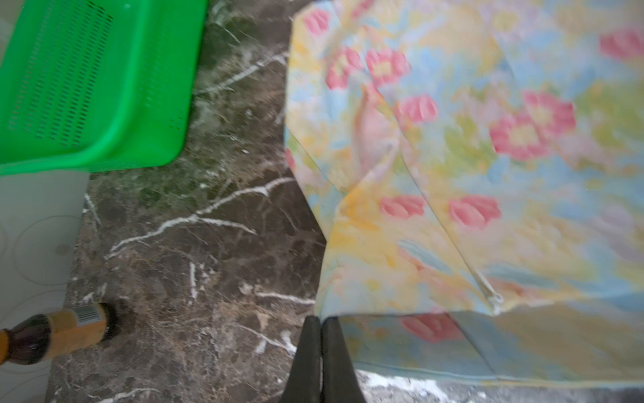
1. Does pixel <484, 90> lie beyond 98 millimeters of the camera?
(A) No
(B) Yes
B
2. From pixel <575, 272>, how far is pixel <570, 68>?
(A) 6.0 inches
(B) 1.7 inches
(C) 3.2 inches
A
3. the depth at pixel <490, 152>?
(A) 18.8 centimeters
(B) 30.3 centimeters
A
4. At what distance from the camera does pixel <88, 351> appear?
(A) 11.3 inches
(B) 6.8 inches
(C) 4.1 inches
A
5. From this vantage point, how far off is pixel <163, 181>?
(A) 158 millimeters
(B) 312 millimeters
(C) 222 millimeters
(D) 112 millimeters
B
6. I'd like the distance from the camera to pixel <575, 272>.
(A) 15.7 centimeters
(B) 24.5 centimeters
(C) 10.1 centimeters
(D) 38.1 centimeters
A
